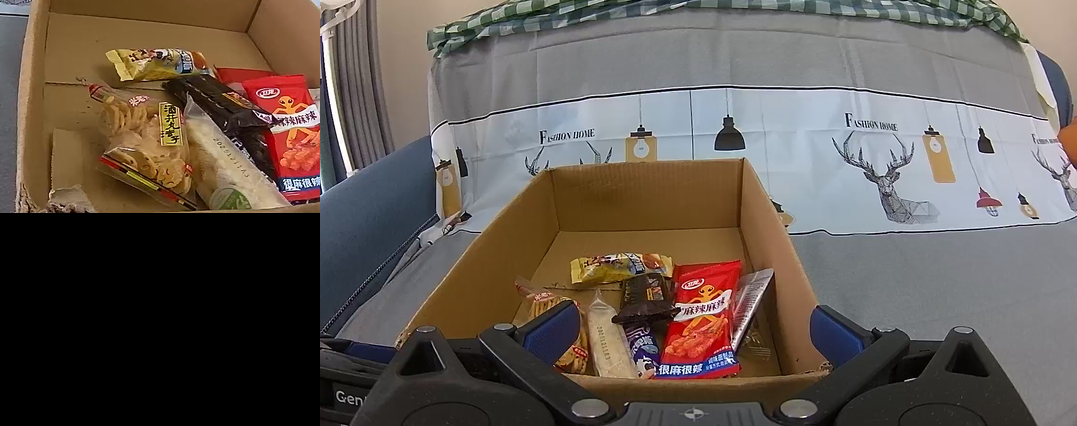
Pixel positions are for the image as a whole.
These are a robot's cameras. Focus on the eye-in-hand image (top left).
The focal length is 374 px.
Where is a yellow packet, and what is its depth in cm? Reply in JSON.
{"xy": [155, 63], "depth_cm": 34.7}
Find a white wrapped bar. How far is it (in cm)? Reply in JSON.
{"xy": [225, 166], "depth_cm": 25.3}
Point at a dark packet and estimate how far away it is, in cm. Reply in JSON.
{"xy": [225, 103], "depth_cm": 30.6}
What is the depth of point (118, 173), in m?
0.241
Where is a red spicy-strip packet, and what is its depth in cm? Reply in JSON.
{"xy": [300, 135], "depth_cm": 29.3}
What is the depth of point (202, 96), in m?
0.319
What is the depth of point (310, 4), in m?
0.363
